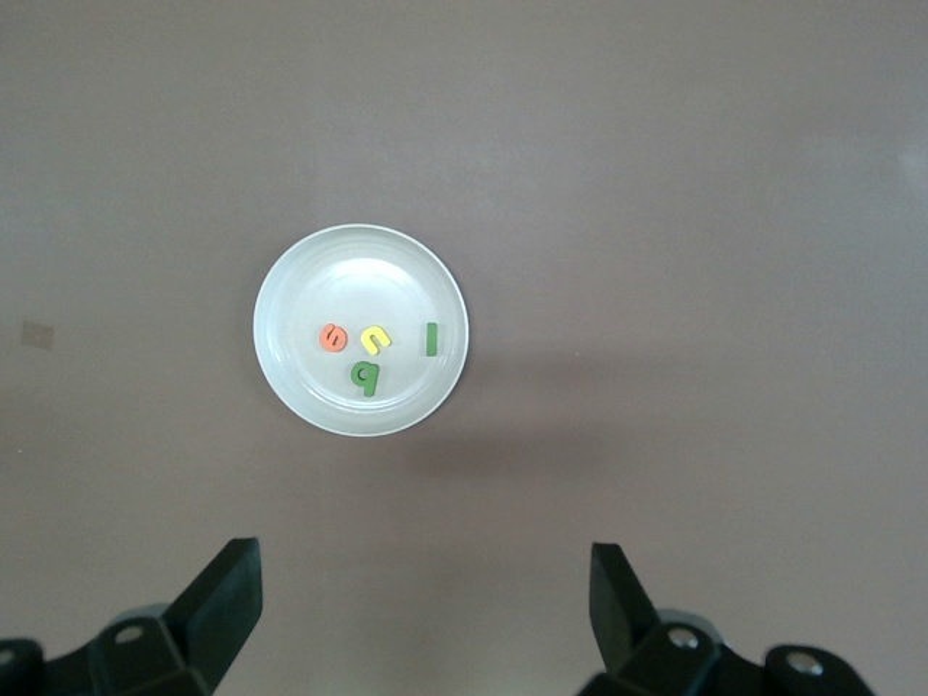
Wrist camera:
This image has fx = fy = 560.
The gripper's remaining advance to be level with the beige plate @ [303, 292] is 15.0 inches.
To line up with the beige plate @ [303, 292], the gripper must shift left.
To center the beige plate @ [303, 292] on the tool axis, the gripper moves 5.6 inches to the left and 2.8 inches up.
